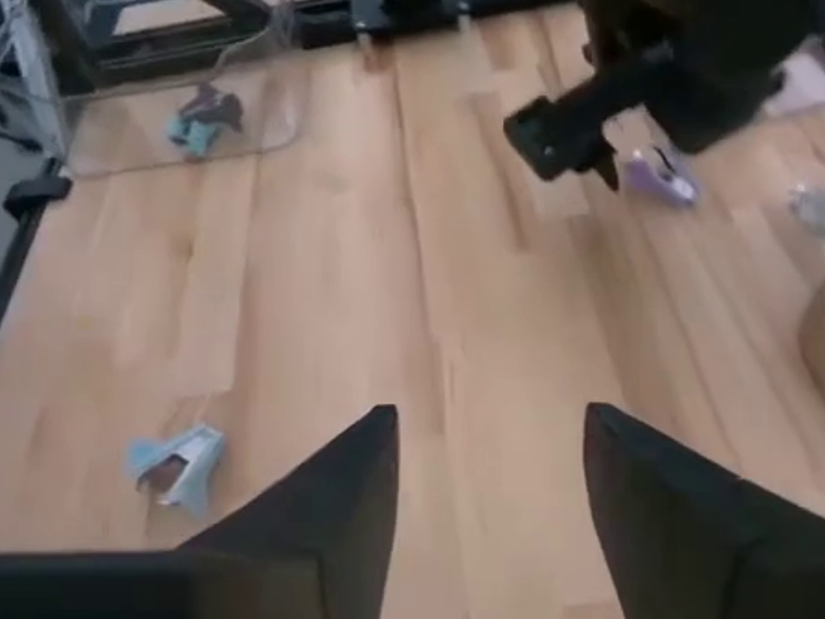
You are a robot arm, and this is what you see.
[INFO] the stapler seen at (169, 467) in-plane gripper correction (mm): left by 176, down by 152
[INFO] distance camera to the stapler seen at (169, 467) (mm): 363
